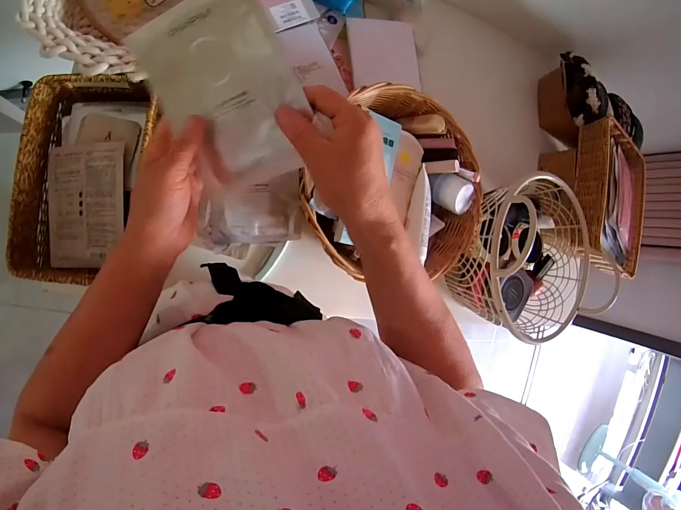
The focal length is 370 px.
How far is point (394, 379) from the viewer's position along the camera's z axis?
22.7cm

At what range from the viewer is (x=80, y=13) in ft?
1.171

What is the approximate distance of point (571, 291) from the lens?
511 millimetres

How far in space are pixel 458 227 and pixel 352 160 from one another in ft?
0.942

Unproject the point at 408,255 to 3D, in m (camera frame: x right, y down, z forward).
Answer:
(0.052, 0.000, 0.280)

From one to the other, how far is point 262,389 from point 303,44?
0.424m

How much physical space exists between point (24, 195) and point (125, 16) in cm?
28.0

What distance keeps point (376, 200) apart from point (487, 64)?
52.6 cm

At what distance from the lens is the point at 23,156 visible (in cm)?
30.4

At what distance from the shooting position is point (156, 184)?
0.244 metres

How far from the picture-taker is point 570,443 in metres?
2.566

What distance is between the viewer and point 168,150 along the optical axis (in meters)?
0.250

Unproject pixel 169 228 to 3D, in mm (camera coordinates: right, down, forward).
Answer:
(-124, -21, 250)

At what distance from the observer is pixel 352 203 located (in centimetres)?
25.9

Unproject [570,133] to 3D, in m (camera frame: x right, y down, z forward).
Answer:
(0.469, -0.239, 0.604)

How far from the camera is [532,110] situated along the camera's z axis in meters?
0.632

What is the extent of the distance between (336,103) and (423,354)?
20.0 centimetres
